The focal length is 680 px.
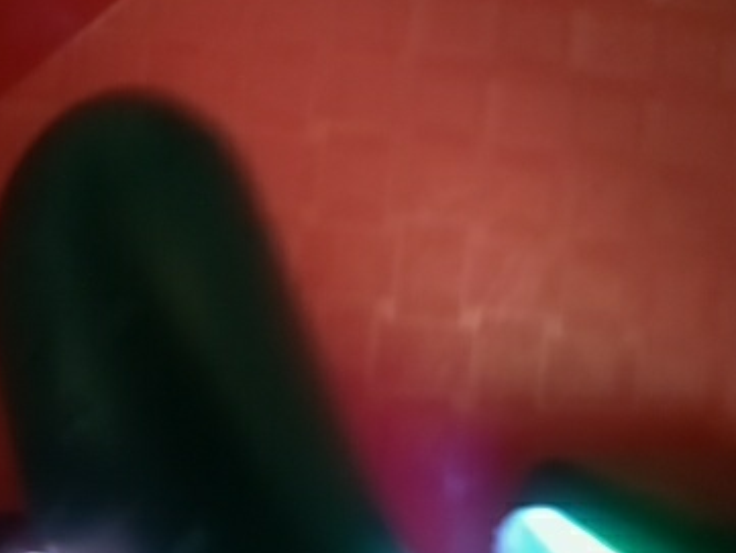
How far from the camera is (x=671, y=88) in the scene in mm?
98

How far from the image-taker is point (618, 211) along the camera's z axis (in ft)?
0.313

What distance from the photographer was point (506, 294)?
92 mm

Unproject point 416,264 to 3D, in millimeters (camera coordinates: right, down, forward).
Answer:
(7, -2, 91)

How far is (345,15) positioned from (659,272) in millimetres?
55

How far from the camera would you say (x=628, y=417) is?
0.304 feet

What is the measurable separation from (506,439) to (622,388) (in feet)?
0.057

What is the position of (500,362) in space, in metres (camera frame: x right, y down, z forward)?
(0.018, 0.011, 0.091)

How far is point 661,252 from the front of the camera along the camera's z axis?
0.314ft

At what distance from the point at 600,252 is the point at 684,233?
12 millimetres

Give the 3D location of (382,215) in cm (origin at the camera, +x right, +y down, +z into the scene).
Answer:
(0.2, -0.8, 9.1)

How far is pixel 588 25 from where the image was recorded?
0.097m

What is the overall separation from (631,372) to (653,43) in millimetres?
46

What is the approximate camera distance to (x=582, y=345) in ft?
0.305

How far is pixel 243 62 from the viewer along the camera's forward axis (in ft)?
0.296

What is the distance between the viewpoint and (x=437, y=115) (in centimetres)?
9.3

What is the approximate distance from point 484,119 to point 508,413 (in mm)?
40

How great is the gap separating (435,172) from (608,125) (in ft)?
0.083
